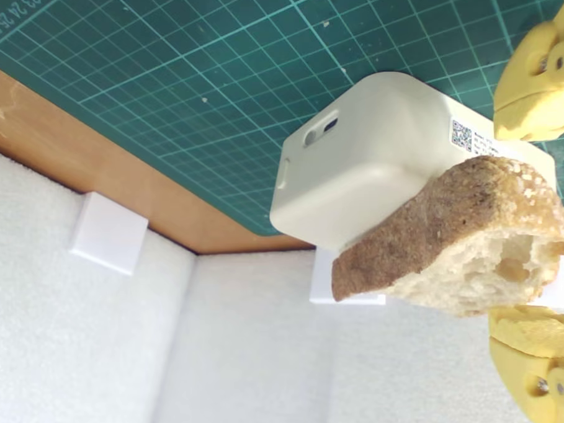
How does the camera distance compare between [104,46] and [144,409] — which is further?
[144,409]

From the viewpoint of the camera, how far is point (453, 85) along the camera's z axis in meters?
0.245

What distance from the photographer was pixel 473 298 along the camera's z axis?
27.9cm

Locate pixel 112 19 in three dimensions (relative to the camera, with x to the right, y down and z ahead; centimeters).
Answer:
(-8.8, -9.9, 23.9)

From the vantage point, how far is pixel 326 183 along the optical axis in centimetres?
24.7

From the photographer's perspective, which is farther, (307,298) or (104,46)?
(307,298)

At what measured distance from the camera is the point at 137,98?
0.978 ft

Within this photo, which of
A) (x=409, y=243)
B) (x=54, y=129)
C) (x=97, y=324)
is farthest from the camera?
(x=97, y=324)

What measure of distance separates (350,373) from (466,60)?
0.935ft

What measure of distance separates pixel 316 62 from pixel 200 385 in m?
0.389

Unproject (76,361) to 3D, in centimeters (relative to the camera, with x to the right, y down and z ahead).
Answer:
(-20.3, 14.9, 44.3)

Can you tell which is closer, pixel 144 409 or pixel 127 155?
pixel 127 155

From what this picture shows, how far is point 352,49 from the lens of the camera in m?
0.233

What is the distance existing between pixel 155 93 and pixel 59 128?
0.115m

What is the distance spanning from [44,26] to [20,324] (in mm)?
276

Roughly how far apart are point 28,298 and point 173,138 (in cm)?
21.6

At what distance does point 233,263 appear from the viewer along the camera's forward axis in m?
0.554

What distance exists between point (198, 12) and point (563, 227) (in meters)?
0.186

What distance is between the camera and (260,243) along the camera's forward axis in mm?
523

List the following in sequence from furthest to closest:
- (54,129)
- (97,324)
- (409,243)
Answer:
(97,324), (54,129), (409,243)

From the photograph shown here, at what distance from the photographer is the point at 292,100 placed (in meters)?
0.276

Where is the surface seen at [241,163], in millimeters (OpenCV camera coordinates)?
(-31, -37, 352)

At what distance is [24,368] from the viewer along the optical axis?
401mm
